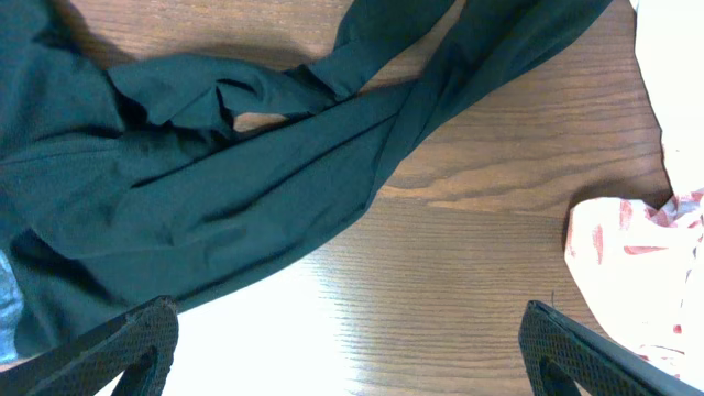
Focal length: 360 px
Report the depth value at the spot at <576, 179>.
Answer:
31.4 centimeters
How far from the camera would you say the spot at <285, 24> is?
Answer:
30.4 centimeters
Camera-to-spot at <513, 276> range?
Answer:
31.5 centimeters
